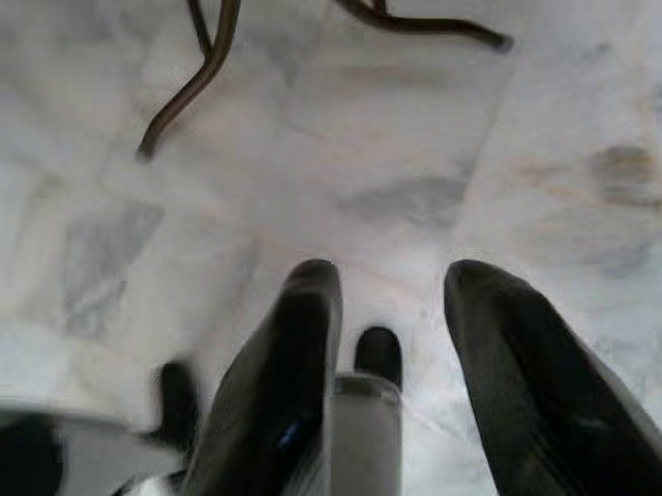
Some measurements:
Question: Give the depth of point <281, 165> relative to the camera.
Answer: 0.706 m

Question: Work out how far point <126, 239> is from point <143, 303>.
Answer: 0.119 m

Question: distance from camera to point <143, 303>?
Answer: 0.699 m

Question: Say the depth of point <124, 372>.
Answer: 0.686 m

